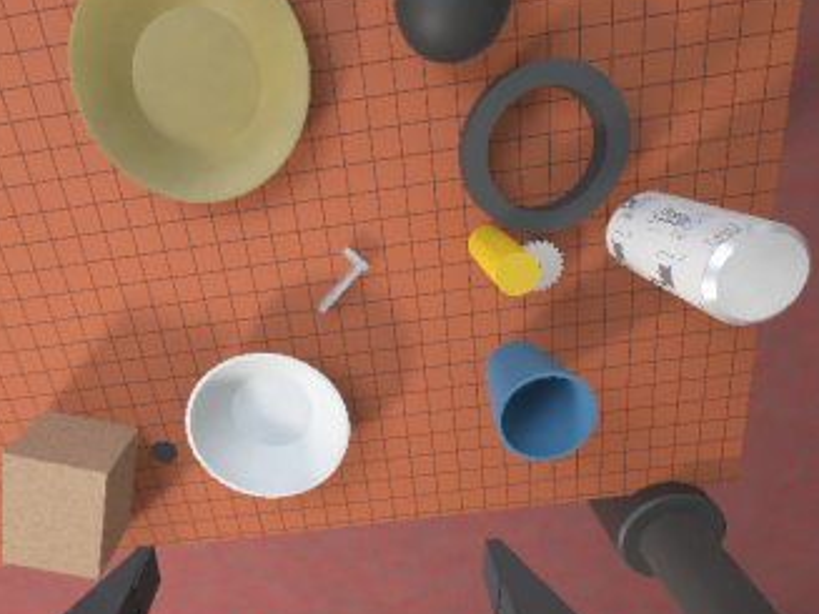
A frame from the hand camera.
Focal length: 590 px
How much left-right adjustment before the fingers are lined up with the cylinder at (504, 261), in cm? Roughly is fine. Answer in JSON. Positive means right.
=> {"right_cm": 10}
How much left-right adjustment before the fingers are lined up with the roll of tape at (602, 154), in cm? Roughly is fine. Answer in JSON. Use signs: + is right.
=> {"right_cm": 17}
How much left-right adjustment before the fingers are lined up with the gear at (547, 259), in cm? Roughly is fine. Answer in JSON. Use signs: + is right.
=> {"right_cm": 15}
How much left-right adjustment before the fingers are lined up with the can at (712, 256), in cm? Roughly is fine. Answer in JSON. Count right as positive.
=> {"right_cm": 19}
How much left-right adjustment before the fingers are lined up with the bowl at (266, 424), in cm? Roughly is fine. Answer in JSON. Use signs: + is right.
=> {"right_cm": -6}
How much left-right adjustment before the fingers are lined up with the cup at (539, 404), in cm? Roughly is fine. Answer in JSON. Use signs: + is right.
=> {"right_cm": 15}
